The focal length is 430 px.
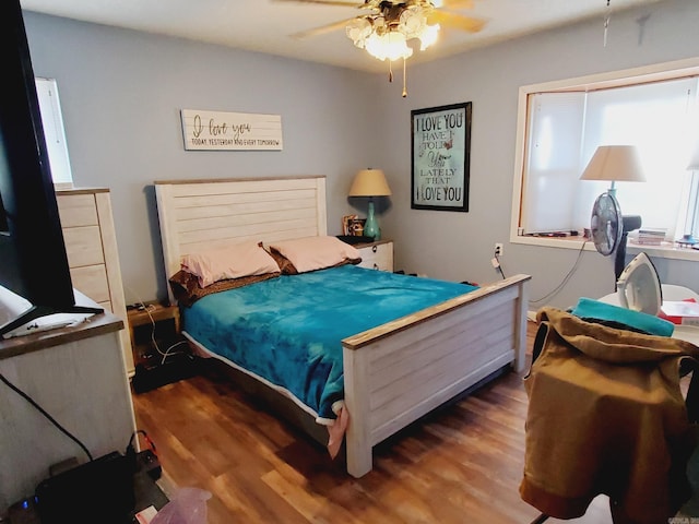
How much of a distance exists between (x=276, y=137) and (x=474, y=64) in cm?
185

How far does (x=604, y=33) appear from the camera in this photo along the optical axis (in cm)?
304

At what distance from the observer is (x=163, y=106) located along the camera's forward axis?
3201mm

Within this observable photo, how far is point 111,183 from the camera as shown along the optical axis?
119 inches

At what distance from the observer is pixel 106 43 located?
2904 mm

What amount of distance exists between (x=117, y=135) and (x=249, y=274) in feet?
4.38

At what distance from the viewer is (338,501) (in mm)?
1803

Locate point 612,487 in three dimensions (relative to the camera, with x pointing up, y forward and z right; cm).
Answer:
(-61, 115, 71)

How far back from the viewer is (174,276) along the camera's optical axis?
10.3 feet

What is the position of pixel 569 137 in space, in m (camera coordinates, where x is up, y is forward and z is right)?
(1.04, 3.58, 1.84)

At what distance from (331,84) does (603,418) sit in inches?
152

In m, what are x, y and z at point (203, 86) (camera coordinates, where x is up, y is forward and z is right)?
(1.38, 3.37, -1.15)

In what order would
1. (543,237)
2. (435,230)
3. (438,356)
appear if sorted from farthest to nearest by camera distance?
(435,230), (543,237), (438,356)

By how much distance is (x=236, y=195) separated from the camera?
352 centimetres

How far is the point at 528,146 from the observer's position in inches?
142

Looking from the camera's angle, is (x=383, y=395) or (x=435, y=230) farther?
(x=435, y=230)

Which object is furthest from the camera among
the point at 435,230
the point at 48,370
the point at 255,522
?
the point at 435,230

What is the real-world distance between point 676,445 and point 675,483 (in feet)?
0.39

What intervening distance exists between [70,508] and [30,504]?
18 centimetres

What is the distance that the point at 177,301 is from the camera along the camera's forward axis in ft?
10.3

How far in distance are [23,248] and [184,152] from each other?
2.35 m

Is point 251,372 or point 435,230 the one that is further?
point 435,230
